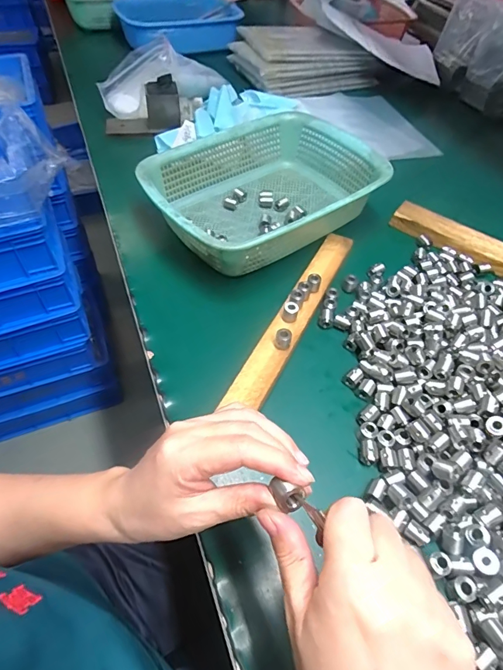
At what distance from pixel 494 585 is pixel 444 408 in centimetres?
14.1

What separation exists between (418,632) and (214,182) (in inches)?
22.75

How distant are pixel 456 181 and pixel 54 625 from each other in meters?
1.089

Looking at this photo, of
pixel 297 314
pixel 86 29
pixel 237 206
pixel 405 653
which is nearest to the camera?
pixel 405 653

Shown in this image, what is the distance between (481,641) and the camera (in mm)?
284

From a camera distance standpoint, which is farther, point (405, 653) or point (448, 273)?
point (448, 273)

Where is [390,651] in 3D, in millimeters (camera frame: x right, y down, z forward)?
(61, 138, 179)

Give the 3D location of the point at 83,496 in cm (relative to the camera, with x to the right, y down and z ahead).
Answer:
(-11.3, 10.8, 27.7)

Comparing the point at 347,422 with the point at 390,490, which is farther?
the point at 347,422

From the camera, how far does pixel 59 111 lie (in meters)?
2.311

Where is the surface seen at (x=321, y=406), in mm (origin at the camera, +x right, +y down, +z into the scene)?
(68, 70, 403)

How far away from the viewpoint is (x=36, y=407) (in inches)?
42.98

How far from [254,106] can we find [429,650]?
0.847 m

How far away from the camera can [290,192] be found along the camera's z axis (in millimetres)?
628

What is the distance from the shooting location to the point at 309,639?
0.195 meters

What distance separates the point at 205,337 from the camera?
101.8 cm

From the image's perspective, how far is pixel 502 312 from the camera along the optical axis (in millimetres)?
458

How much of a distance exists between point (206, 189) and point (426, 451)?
45.9cm

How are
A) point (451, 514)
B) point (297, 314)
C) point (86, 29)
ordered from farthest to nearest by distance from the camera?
point (86, 29), point (297, 314), point (451, 514)

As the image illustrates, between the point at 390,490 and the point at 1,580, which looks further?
the point at 390,490

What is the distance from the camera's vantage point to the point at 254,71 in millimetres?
818

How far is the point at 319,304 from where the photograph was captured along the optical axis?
472 mm

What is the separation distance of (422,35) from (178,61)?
64.0 centimetres
